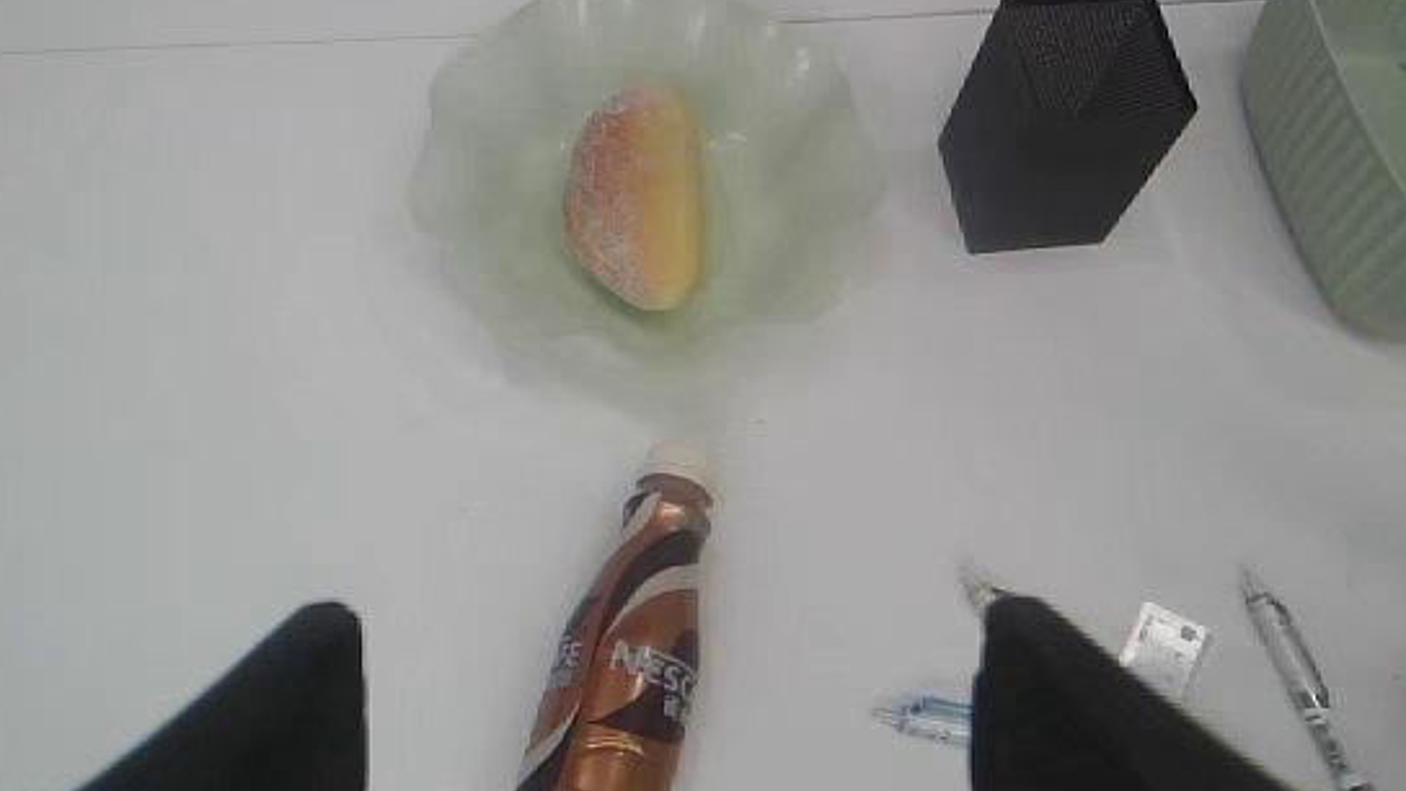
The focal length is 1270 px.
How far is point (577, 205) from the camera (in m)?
0.587
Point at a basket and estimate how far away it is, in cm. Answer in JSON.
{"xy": [1399, 189], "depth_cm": 55.4}
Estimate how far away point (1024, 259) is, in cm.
64.2
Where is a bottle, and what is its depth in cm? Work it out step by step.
Position in the image: (600, 761)
Endpoints: (563, 631), (696, 663)
Span in pixels = √((696 - 563)² + (663 - 631)²) = 137 px
Actual span ≈ 5.3 cm
Depth = focal length × actual span / span in pixels = 1270 × 5.3 / 137 = 49.1 cm
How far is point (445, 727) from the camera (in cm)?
52.2
